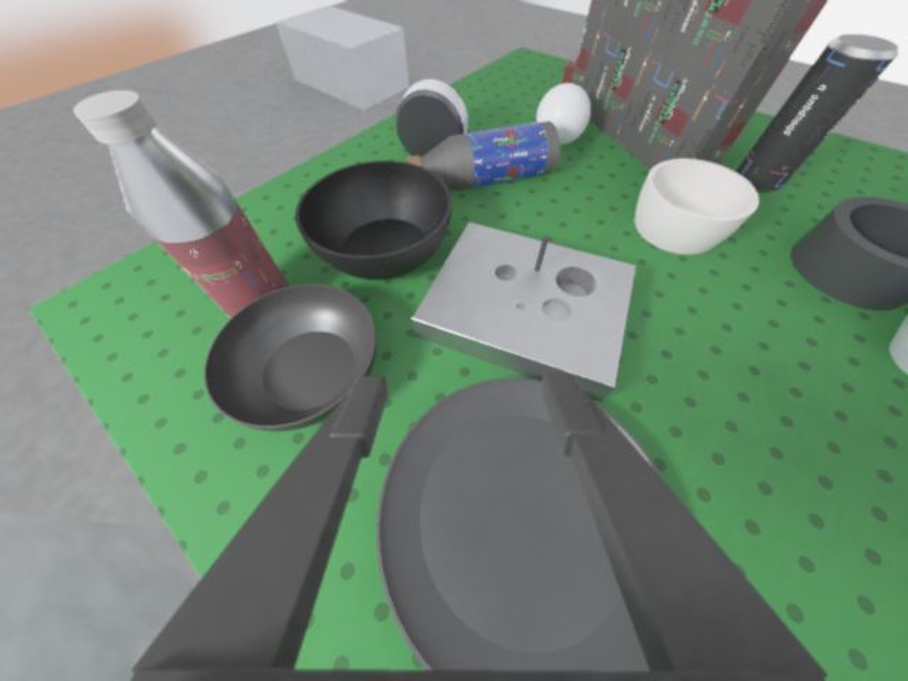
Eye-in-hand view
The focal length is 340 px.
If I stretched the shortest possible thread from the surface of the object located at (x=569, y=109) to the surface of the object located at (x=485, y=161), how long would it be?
approx. 2.3 cm
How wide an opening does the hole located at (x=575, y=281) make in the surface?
approx. 3.5 cm
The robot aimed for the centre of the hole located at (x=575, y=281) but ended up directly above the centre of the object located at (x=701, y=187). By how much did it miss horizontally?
approx. 17.2 cm
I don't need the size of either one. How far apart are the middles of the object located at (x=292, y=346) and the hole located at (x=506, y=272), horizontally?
approx. 18.6 cm
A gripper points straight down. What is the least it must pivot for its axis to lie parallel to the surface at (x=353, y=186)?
approx. 18°
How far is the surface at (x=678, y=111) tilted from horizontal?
approx. 90°
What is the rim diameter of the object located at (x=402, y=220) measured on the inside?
approx. 13.7 cm
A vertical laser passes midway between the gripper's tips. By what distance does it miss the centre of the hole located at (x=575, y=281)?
approx. 17.8 cm
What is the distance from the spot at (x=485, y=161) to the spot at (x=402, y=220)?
approx. 11.3 cm
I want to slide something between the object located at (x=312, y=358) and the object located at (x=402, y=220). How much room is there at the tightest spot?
approx. 2.1 cm
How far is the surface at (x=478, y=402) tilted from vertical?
approx. 63°
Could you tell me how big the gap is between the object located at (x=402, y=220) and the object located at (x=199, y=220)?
approx. 3.0 cm
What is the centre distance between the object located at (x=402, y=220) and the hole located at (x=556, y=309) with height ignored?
approx. 19.0 cm
